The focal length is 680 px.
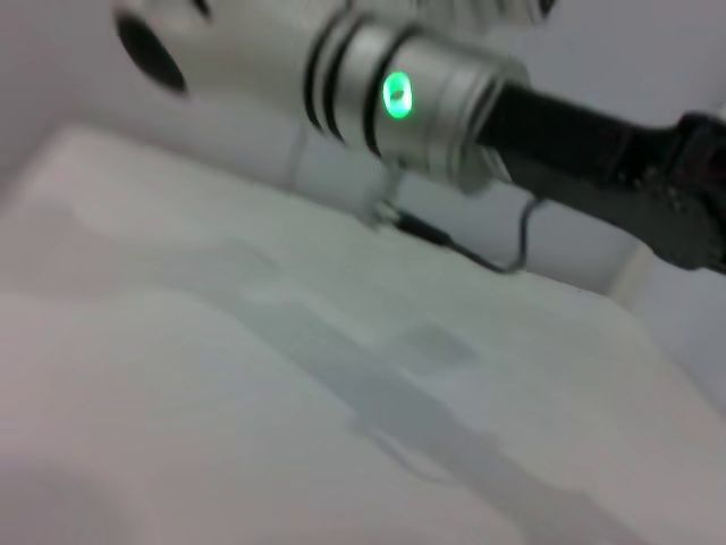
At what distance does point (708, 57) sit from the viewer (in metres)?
0.595

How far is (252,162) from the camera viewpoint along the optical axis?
57.7cm

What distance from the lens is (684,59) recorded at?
0.594 meters

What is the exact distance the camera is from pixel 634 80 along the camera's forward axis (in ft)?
1.957

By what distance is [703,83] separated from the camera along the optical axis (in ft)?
1.992

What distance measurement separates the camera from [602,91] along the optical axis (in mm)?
595

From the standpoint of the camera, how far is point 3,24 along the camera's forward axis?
0.496 m

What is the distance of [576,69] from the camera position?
58.1 centimetres
